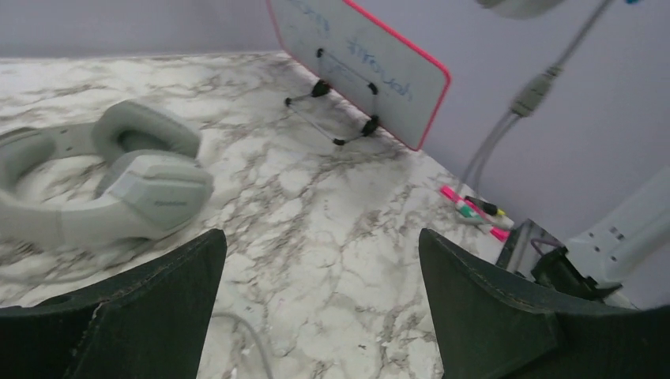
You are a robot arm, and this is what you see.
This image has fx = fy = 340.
[request] From the viewpoint of this shot, is the propped whiteboard seen at column 359, row 64 under 40 centimetres away?
[reply] No.
[request] From the viewpoint of this shot, is the grey headphones seen at column 118, row 181 under 60 centimetres away?
[reply] Yes.
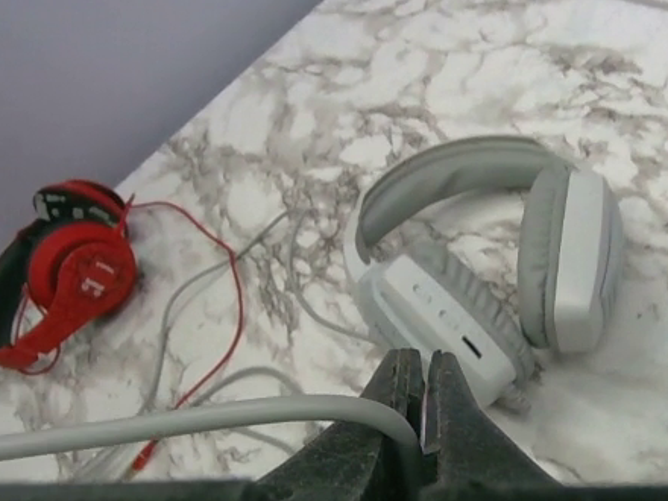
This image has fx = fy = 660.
[request] From the viewpoint of this shot, is the light grey headphones seen at column 582, row 261 under 18 centimetres away?
[reply] No.
[request] From the viewpoint of this shot, is the red-and-black headphones seen at column 55, row 278 under 100 centimetres away?
[reply] Yes.
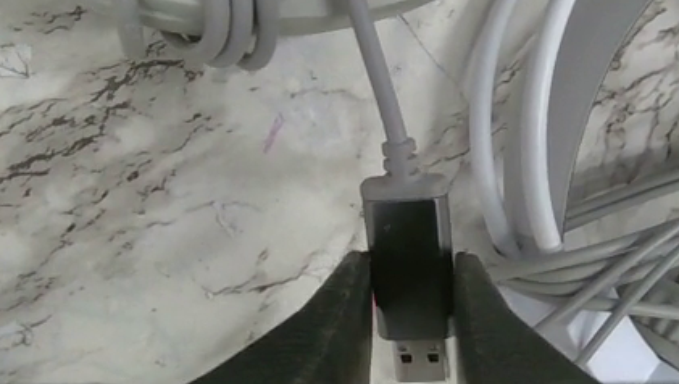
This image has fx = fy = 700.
[request] From the viewpoint of this shot, is the surface at column 407, row 208 under 9.2 centimetres away?
[reply] No.
[request] From the viewpoint of this shot, is the surface at column 58, row 208 under 30 centimetres away?
[reply] Yes.
